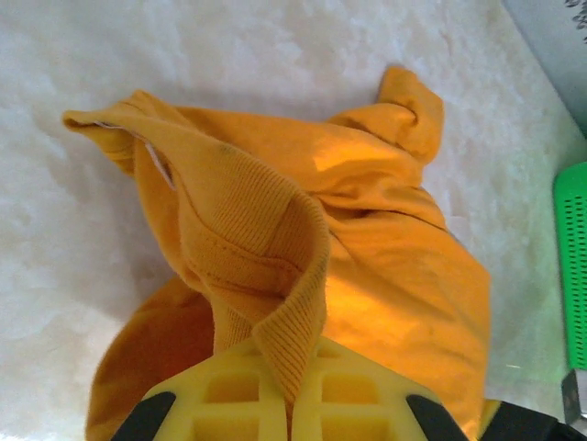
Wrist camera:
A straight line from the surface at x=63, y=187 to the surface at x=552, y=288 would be 56 cm long.
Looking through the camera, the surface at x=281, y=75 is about 26 cm away.
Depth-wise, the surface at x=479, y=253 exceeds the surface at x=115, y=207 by 18 cm.
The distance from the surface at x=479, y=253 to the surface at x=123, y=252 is 35 cm.
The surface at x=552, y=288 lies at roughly 48 cm from the camera.
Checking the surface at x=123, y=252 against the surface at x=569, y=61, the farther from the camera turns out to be the surface at x=569, y=61.
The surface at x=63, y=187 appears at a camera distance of 19 cm.
